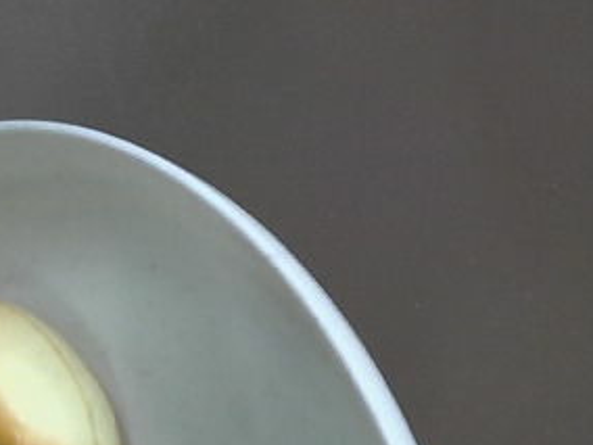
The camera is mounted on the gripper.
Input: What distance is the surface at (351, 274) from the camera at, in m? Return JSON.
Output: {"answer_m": 0.359}
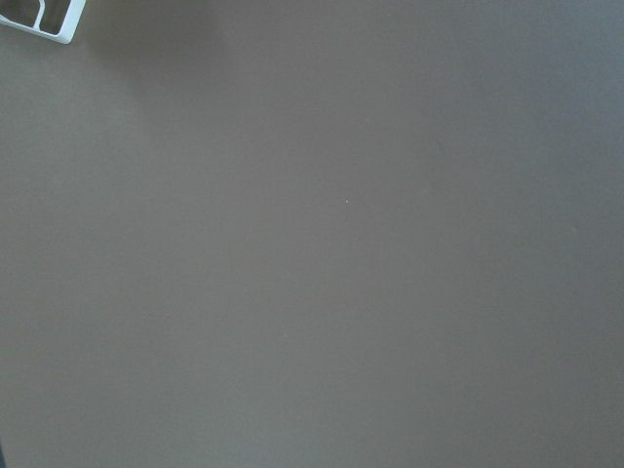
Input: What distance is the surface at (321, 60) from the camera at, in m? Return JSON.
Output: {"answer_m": 0.344}
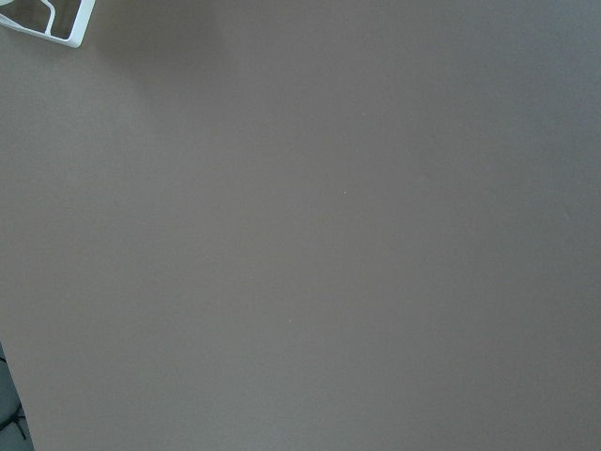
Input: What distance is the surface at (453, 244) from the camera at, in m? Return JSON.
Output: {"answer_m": 0.326}
